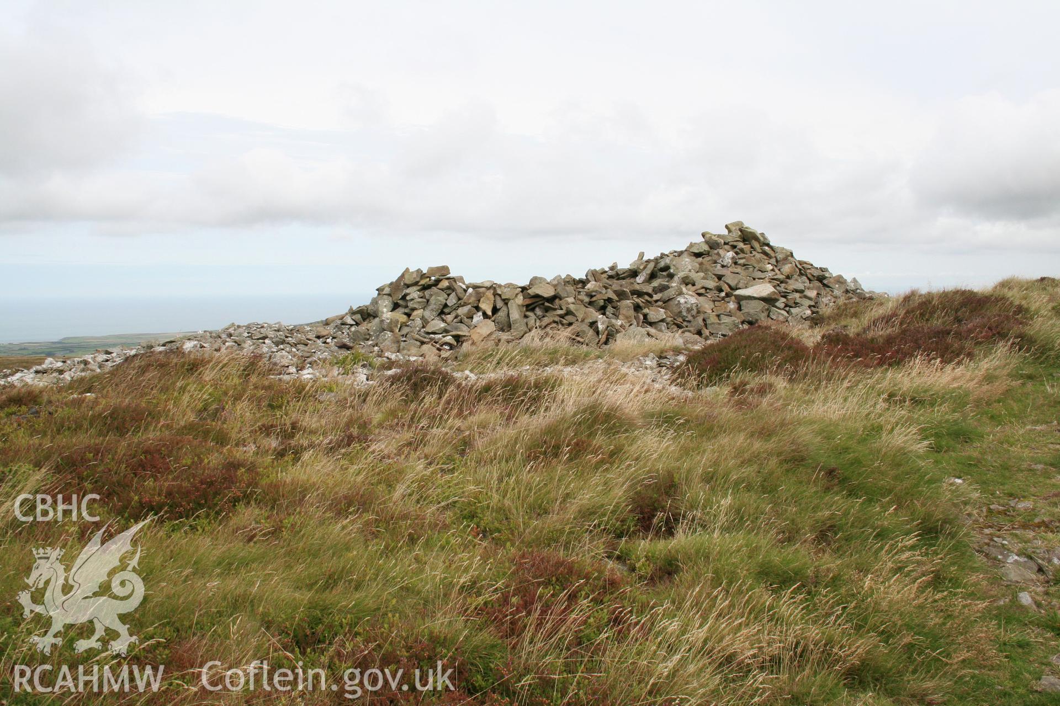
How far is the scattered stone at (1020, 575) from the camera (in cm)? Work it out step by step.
Edges: (1000, 572), (1035, 575)
Actual span ≈ 30.9 cm
Apparent span = √((1035 − 1000)² + (575 − 572)²) = 35 px
Focal length ≈ 630 px
Distance = focal length × actual span ÷ apparent span = 630 × 30.9 ÷ 35 = 556.2 cm
